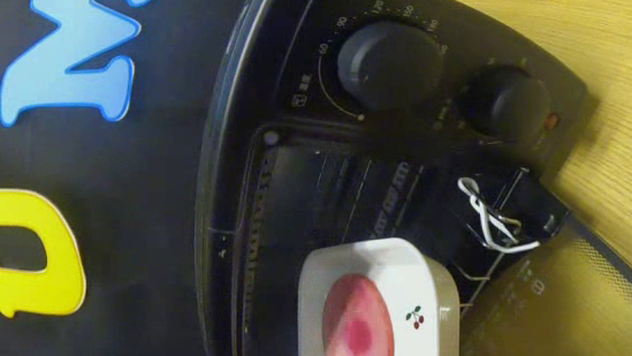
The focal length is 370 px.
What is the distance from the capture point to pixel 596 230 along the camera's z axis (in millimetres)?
145

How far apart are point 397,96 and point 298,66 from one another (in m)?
0.038

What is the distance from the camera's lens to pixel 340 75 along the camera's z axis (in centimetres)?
12.9

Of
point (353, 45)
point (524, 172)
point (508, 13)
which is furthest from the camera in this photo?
point (508, 13)

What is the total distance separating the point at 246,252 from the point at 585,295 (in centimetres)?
17.1

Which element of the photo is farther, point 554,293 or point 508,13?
point 508,13

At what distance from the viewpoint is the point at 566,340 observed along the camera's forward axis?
143 millimetres

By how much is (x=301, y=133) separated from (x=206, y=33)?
0.479m

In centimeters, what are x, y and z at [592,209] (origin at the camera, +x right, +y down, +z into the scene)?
(13.9, 1.4, 15.1)

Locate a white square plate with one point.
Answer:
[418, 285]

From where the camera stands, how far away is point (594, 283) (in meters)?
0.137

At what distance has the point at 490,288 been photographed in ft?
0.691

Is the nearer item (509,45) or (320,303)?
(509,45)

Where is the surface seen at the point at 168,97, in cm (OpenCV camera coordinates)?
(-24.2, -15.0, 53.6)

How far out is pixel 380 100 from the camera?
0.424 feet

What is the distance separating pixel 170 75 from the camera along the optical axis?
525 millimetres

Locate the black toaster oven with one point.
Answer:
[350,204]

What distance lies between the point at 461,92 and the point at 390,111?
0.033 metres

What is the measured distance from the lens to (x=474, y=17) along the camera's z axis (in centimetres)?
13.0
